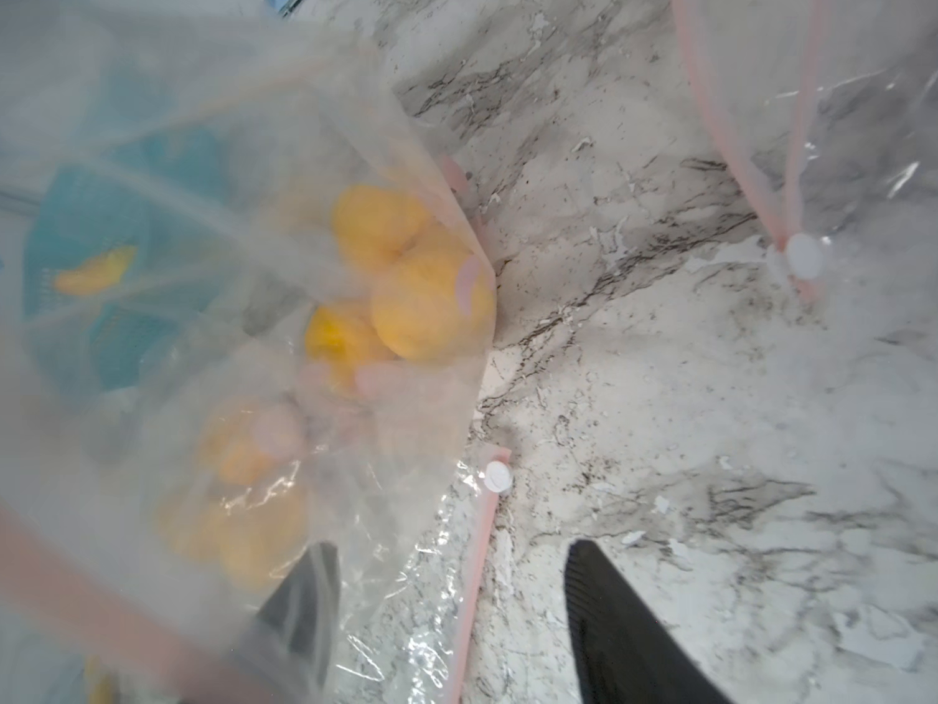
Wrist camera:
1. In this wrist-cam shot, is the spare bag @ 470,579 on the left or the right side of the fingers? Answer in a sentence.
The side of the gripper that the spare bag @ 470,579 is on is the right.
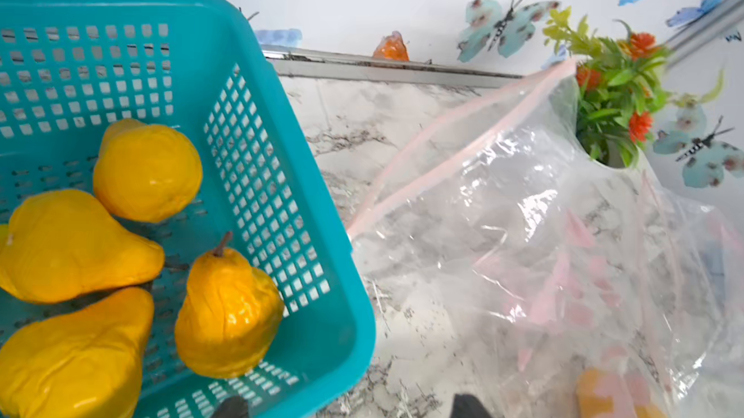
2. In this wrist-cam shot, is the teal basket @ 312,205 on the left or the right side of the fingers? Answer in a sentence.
The side of the gripper that the teal basket @ 312,205 is on is the left.
